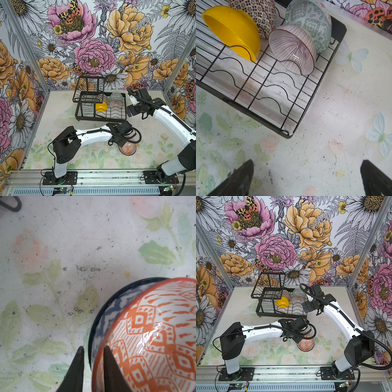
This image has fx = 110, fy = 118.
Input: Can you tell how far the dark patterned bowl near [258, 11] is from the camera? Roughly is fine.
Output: 9 inches
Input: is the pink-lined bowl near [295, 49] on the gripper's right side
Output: no
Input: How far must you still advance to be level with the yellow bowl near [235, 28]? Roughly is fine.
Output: 7 inches
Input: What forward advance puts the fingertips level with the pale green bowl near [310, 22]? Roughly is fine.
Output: 11 inches
